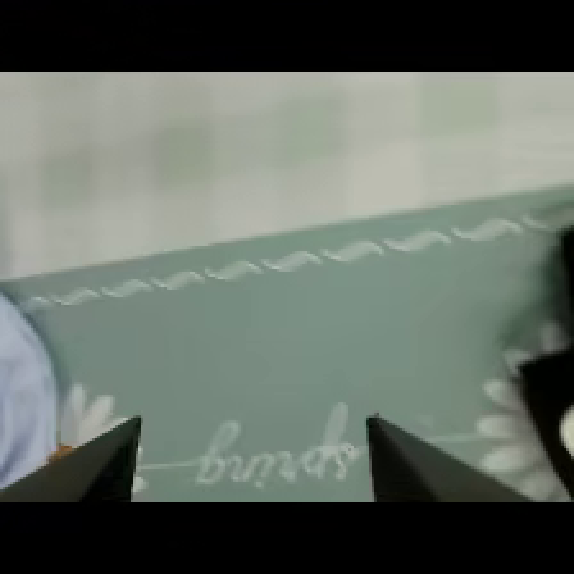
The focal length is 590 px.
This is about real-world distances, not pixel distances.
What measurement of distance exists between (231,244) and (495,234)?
6.02 inches

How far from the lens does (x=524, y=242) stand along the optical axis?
31.8 cm

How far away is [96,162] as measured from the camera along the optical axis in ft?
1.318

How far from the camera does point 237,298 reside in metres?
0.363

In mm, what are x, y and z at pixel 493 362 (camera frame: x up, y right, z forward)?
(-24, 133, 322)

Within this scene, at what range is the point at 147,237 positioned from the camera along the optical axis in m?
0.388

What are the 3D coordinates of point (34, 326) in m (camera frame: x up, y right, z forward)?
(-0.005, -0.147, 0.402)

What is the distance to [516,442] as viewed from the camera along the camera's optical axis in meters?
0.318

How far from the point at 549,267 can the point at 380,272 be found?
0.289 ft

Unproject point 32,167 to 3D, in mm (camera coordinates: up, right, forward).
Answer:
(106, -152, 412)

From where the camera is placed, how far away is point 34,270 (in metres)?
0.402

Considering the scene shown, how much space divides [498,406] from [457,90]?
179 millimetres

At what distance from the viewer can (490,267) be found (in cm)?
32.3

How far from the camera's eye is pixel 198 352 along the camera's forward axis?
0.369 m

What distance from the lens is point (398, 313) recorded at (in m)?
0.336

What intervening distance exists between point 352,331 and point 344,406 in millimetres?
44

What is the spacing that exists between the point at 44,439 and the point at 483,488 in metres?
0.321

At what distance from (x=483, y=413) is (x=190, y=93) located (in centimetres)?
26.7
